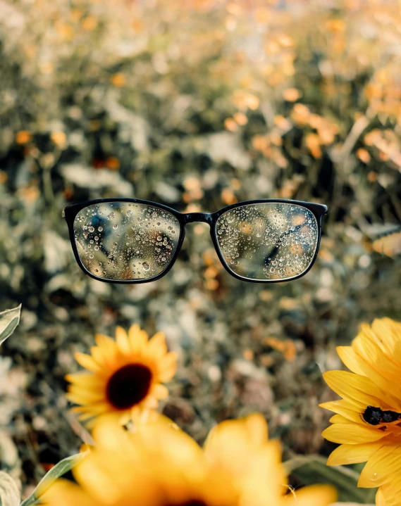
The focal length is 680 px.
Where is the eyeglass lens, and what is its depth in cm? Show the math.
Position in the image: (126, 240)
Edges: (75, 237), (177, 243)
Span in the image = sqrt((177 - 75)^2 + (243 - 237)^2) = 102 px
Physical span ≈ 5.4 cm
Distance from the camera = focal length * physical span / span in the image = 680 * 5.4 / 102 = 36.0 cm
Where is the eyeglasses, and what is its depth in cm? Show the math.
Position in the image: (162, 238)
Edges: (71, 238), (318, 238)
Span in the image = 318 - 71 = 247 px
Physical span ≈ 13.1 cm
Distance from the camera = focal length * physical span / span in the image = 680 * 13.1 / 247 = 36.1 cm
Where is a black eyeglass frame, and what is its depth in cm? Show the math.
Position in the image: (182, 223)
Edges: (70, 233), (320, 231)
Span in the image = sqrt((320 - 70)^2 + (233 - 231)^2) = 250 px
Physical span ≈ 13.1 cm
Distance from the camera = focal length * physical span / span in the image = 680 * 13.1 / 250 = 35.6 cm
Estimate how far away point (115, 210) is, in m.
0.351
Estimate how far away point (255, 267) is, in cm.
39.2
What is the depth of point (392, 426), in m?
0.233
